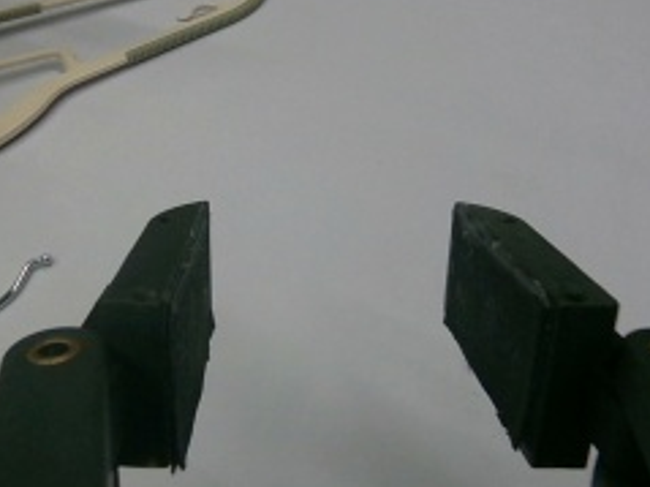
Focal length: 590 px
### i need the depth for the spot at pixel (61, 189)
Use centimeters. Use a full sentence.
The z-distance from the camera to the spot at pixel (61, 189) is 22.8 cm.

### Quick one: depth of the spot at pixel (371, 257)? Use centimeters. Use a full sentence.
The camera sees the spot at pixel (371, 257) at a depth of 20.8 cm.

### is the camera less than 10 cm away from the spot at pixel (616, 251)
No

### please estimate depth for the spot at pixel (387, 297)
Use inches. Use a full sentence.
The depth of the spot at pixel (387, 297) is 7.7 in.

